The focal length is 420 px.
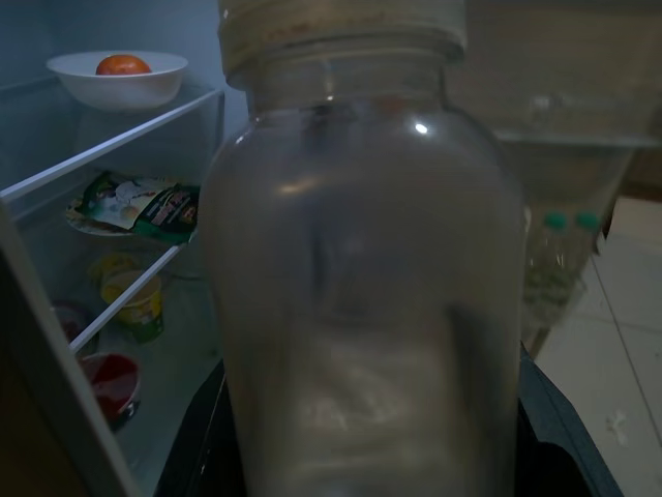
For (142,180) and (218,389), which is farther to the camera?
(142,180)

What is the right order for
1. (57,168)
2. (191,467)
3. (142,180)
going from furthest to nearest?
(142,180) > (57,168) > (191,467)

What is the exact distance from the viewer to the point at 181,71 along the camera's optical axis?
55.1 cm

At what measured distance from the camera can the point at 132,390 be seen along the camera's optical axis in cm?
60.6

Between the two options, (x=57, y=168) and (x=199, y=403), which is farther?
(x=57, y=168)

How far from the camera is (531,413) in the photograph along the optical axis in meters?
0.07

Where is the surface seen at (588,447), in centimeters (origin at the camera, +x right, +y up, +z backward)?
(4.0, -3.2, -6.5)

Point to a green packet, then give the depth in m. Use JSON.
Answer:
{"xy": [133, 202], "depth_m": 0.575}

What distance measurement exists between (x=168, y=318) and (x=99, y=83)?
1.380ft

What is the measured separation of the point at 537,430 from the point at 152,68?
2.004 ft

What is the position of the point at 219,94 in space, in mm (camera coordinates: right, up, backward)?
(-156, 208, -586)

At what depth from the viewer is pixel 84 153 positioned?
422 millimetres

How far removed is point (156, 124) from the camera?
1.739 feet

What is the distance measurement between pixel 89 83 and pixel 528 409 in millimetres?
554

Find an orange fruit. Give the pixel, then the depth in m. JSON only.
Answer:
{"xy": [123, 64], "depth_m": 0.501}

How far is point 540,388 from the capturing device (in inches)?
2.79

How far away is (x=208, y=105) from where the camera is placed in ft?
1.97

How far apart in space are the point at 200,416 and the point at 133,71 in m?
0.54

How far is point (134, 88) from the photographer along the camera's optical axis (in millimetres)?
497
